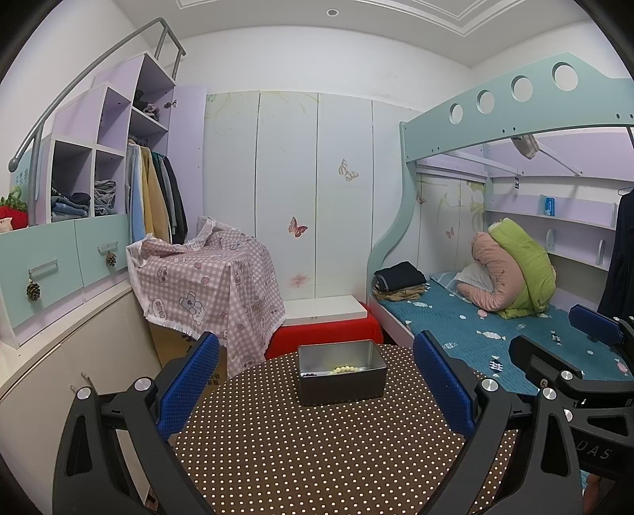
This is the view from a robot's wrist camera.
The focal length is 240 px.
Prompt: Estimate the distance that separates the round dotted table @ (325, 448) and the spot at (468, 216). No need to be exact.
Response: 213 centimetres

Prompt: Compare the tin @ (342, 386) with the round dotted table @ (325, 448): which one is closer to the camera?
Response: the round dotted table

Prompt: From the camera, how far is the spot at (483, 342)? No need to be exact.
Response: 95 centimetres

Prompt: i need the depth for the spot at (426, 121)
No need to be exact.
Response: 123 centimetres

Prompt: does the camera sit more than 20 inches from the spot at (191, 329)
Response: yep

